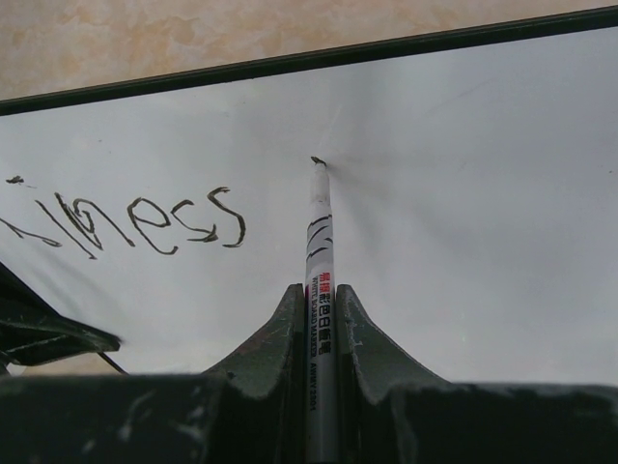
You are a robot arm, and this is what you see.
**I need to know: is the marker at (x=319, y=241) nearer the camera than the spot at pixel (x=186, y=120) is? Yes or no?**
Yes.

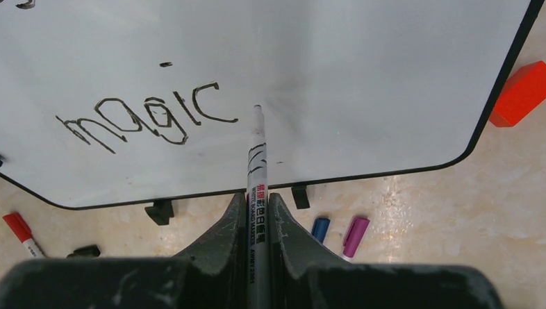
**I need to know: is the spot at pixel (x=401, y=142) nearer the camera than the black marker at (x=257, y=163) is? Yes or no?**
No.

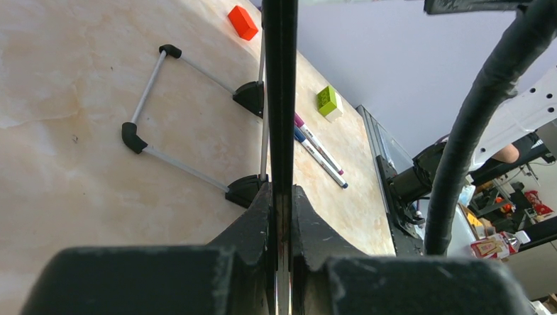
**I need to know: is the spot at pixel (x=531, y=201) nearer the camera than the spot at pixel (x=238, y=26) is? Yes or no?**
No.

